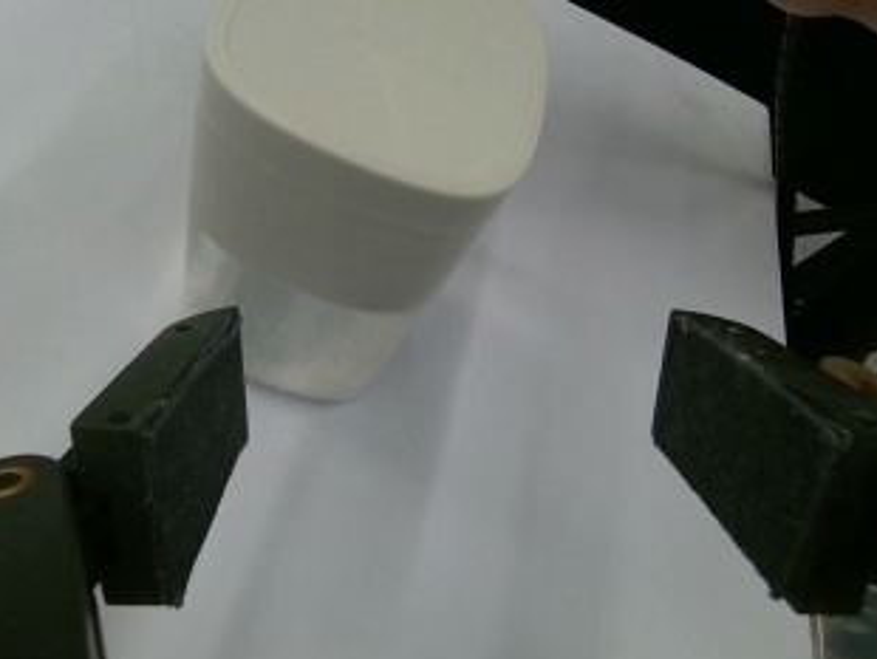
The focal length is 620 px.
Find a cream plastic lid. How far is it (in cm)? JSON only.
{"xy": [380, 86], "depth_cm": 13.0}
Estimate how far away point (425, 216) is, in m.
0.130
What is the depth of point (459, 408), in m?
0.232
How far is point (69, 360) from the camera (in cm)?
19.5
